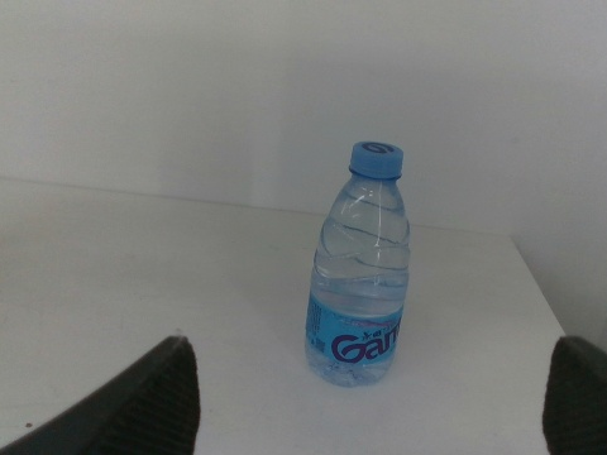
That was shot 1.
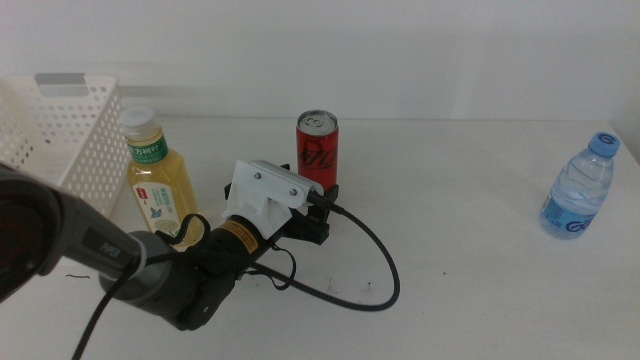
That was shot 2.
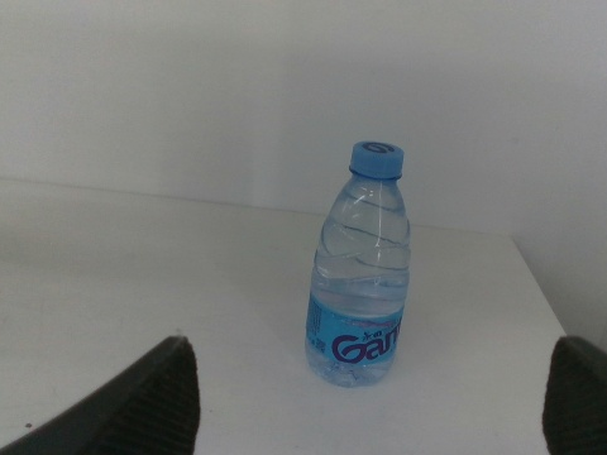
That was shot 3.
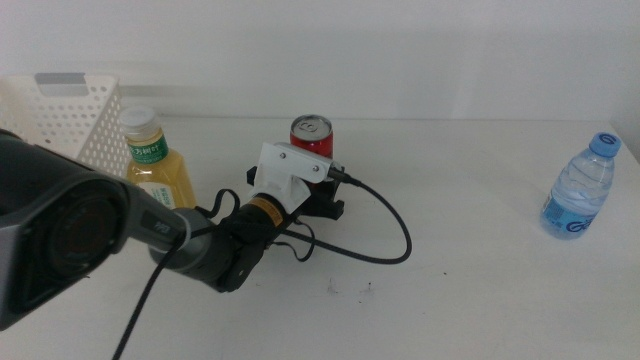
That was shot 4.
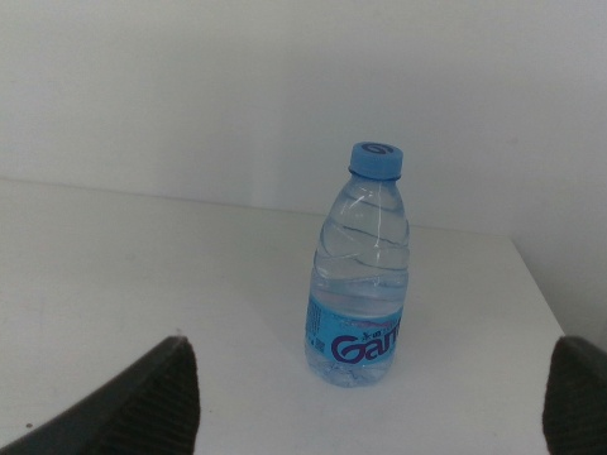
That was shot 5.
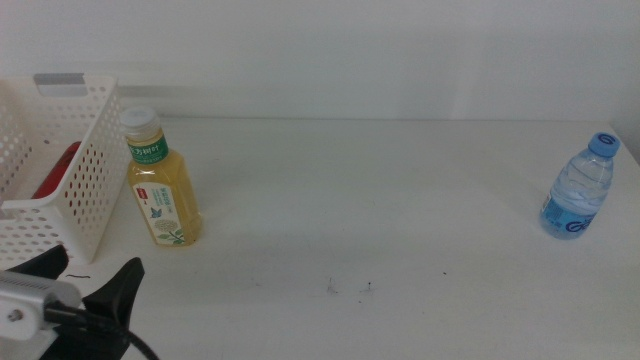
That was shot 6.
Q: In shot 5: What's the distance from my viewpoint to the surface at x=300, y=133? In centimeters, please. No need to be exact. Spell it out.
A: sixty-one centimetres
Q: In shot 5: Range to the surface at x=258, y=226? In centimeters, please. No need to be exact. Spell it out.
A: sixty-two centimetres
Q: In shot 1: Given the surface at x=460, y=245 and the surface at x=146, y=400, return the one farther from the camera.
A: the surface at x=460, y=245
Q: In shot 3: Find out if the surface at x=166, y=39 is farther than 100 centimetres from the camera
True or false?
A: false
